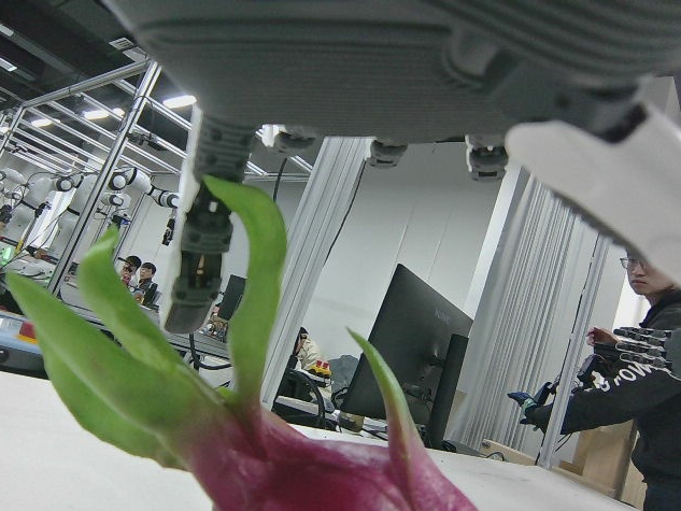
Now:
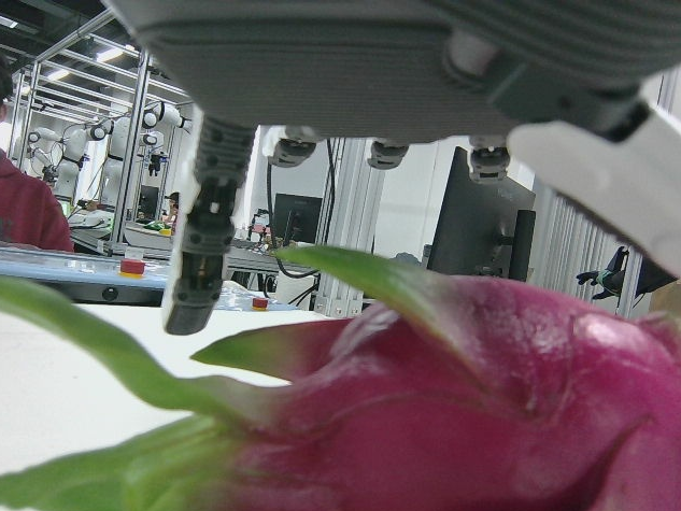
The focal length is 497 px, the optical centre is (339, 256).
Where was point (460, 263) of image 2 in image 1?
hidden
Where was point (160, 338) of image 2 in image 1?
[26, 415]
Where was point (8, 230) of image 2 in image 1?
out of view
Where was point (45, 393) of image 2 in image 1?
out of view
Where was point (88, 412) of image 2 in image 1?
out of view
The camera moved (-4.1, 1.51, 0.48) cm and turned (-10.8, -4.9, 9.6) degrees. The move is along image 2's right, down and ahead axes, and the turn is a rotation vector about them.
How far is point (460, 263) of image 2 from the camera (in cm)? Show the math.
Match in image 1: hidden, so can't triangulate
Estimated depth ≈ 107.9 cm
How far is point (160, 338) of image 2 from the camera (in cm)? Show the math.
Match in image 1: (26, 415)
Lens distortion: small
Without the rotation = (26, 415) rotated by (10.8, 4.9, -9.6) degrees = (115, 354)
Parallax in x = 115 − 160 = -45 px
Pixels from centre = 115 − 339 = -224 px
Depth = (focal length × move right − pixels from centre × move ahead) / parallax = (497 × (-4.1) − (-224) × 0.48) / (-45) = (-2037.7 − (-107.52)) / (-45) = -1930.18 / (-45) = 42.9 cm
